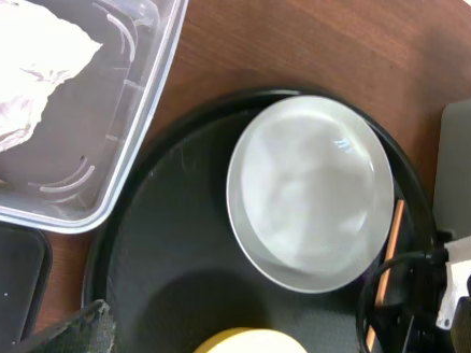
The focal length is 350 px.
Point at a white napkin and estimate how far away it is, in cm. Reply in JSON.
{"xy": [17, 50], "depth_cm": 22.4}
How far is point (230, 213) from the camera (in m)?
0.31
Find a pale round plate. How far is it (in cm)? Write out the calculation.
Pixel: (311, 183)
Endpoints: (310, 96), (310, 292)
Apparent size = 292 − 96 = 196 px
Real size ≈ 19.2 cm
Distance from the camera = focal length × real size ÷ apparent size = 350 × 19.2 ÷ 196 = 34.3 cm
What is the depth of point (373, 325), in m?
0.36
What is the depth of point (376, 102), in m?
0.41
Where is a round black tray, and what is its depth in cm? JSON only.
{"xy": [180, 283], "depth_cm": 29.3}
